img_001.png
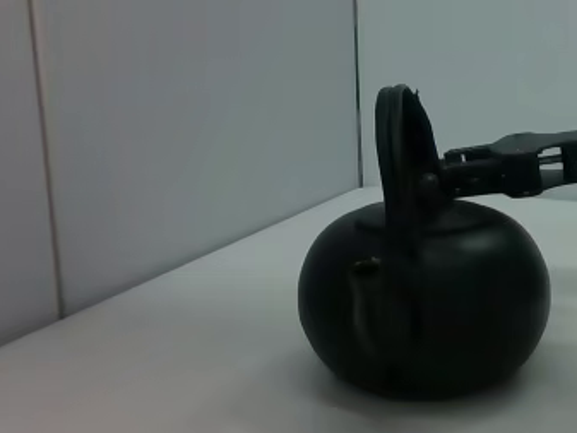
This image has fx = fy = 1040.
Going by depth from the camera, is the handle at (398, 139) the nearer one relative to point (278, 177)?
yes
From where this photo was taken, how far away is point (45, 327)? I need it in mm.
about 683 millimeters
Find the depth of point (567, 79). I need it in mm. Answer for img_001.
about 895 millimeters
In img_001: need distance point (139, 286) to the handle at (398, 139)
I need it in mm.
about 311 millimeters
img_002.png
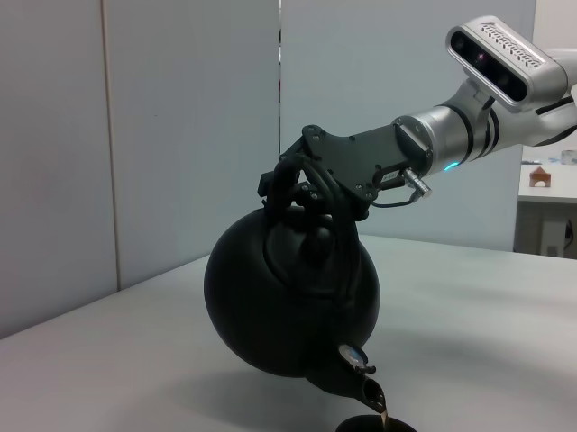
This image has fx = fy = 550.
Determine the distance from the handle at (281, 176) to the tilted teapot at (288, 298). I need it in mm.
about 78 millimeters
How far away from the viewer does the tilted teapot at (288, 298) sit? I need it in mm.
about 345 millimeters
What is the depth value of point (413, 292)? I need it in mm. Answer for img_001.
about 492 millimeters
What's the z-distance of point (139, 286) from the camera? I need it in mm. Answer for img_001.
about 755 millimeters
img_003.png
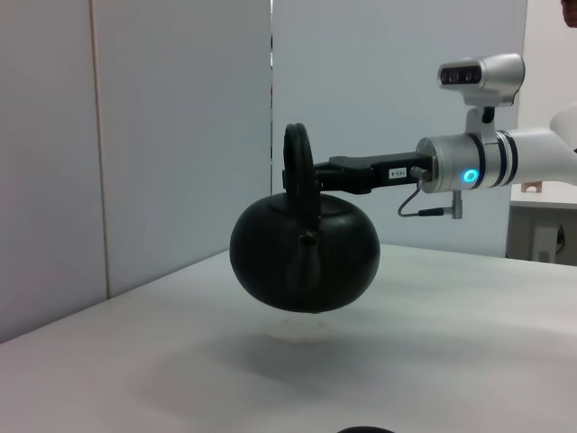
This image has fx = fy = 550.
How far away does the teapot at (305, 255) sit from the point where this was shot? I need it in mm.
about 425 millimeters
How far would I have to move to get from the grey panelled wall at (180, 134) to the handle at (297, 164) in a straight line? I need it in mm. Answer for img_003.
about 365 millimeters
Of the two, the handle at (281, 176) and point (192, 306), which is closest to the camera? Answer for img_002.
the handle at (281, 176)
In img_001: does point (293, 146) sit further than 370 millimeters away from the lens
yes
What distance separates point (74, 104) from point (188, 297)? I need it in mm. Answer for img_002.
about 248 millimeters
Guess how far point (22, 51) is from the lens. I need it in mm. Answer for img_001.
about 650 millimeters
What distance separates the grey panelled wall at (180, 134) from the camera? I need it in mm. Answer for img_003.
about 752 millimeters
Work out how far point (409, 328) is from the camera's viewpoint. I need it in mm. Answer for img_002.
about 554 millimeters
